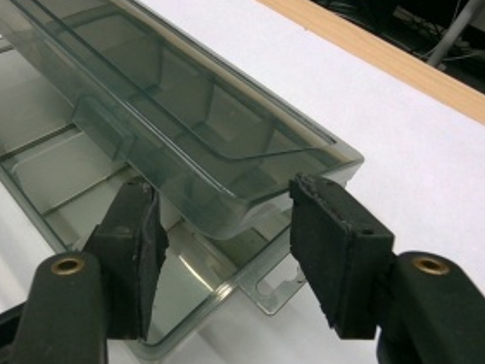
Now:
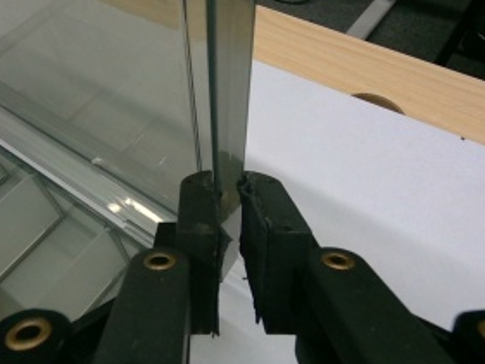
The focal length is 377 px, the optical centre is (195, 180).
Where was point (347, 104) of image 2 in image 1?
[429, 103]
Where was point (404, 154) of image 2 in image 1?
[476, 147]
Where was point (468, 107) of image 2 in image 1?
out of view
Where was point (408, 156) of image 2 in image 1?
[479, 149]
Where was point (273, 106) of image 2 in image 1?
[371, 91]
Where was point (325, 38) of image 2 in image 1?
[407, 61]
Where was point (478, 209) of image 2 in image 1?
out of view
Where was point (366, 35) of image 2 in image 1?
hidden
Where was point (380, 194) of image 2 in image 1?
[455, 168]
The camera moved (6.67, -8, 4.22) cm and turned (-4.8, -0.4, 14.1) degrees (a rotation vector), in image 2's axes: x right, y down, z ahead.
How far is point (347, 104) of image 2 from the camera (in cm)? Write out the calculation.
Same point in image 1: (429, 103)
Lens distortion: small
Without the rotation = (429, 103) rotated by (4.8, 0.4, -14.1) degrees = (409, 12)
Shift in y = 12 - 104 = -92 px
Pixels from centre = 12 - 180 = -168 px
Depth = (focal length * move down - pixels from centre * move ahead) / shift = (377 * (-8) - (-168) * 4.22) / (-92) = (-3016 - (-708.96)) / (-92) = -2307.04 / (-92) = 25.1 cm
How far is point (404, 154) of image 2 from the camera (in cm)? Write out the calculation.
Same point in image 1: (476, 147)
Lens distortion: small
Without the rotation = (476, 147) rotated by (4.8, 0.4, -14.1) degrees = (465, 45)
Shift in y = 45 - 154 = -109 px
Pixels from centre = 45 - 180 = -135 px
Depth = (focal length * move down - pixels from centre * move ahead) / shift = (377 * (-8) - (-135) * 4.22) / (-109) = (-3016 - (-569.7)) / (-109) = -2446.3 / (-109) = 22.4 cm
